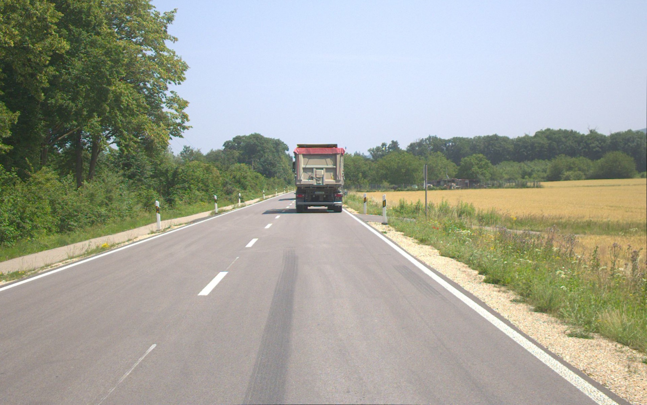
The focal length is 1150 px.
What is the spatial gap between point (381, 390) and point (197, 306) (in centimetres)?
624

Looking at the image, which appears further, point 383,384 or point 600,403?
point 383,384

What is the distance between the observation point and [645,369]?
10165 millimetres

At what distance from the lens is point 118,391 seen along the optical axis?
841cm

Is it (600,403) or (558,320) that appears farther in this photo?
(558,320)

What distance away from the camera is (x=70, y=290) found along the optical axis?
57.3 feet

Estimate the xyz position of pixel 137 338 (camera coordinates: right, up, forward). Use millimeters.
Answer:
(-1834, -1386, 11552)

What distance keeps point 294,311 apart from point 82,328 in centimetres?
261

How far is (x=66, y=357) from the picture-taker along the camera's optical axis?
1042cm

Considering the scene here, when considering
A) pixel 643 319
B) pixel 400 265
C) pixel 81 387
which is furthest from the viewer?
pixel 400 265

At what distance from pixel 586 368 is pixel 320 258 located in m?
13.8

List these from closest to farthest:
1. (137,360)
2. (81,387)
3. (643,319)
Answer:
(81,387) → (137,360) → (643,319)

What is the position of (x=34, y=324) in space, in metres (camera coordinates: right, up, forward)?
(-3.28, -1.43, 13.23)

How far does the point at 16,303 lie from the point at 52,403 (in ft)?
26.3

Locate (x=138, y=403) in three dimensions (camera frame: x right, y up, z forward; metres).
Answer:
(-1.29, -1.43, 8.13)

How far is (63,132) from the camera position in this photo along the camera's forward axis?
210 ft

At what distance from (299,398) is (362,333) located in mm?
3524

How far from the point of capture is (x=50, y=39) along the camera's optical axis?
4400cm

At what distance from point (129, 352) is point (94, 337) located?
1286 millimetres

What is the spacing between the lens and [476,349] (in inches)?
423

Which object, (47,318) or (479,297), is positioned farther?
(479,297)

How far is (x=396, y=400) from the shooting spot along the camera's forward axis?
26.7 ft

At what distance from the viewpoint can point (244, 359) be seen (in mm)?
10194
